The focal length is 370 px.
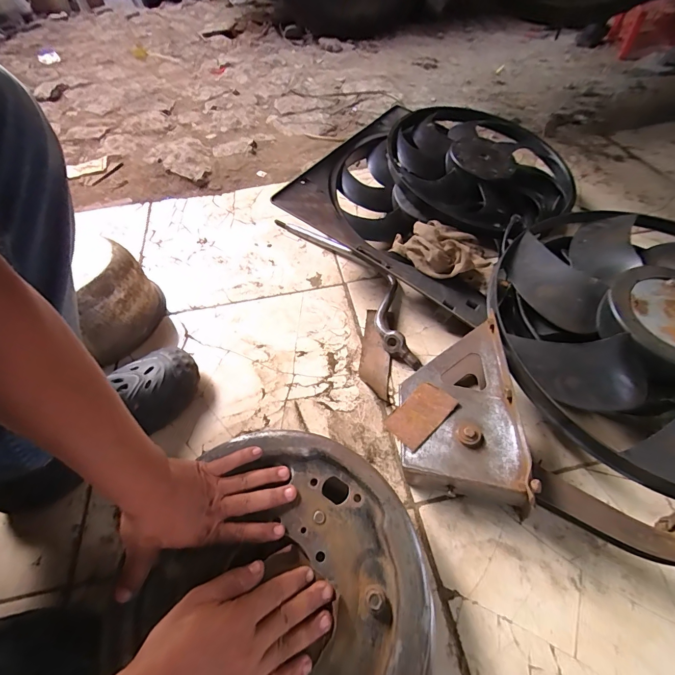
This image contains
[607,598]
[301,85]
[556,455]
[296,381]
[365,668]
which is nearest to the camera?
[365,668]

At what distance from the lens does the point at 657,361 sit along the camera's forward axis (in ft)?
1.42

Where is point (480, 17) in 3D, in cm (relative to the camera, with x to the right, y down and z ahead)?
(46.6, -104.3, 119.1)

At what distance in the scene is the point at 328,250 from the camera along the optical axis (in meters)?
0.73

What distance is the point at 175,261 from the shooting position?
2.429ft

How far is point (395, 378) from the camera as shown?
55.4cm

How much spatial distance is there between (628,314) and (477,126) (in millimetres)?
500

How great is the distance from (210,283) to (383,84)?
2.874 feet

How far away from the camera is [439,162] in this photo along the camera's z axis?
685 millimetres

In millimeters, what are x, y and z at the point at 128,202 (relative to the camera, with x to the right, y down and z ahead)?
(-489, -315, 853)

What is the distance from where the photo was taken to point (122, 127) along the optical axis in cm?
105.4

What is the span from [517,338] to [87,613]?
578mm

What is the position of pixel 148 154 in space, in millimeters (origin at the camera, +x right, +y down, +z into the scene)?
(-498, -482, 964)

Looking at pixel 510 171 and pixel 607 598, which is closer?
pixel 607 598

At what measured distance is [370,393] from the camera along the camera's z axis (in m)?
0.54

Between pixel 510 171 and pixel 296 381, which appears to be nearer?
pixel 296 381

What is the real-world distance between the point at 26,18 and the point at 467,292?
2.38 metres

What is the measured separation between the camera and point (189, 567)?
1.238ft

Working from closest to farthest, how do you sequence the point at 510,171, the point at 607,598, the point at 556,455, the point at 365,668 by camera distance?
the point at 365,668 → the point at 607,598 → the point at 556,455 → the point at 510,171

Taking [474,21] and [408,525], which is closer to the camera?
[408,525]

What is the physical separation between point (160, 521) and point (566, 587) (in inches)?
16.27

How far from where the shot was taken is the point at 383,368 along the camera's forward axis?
0.56 meters

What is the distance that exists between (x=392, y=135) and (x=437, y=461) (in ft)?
2.01
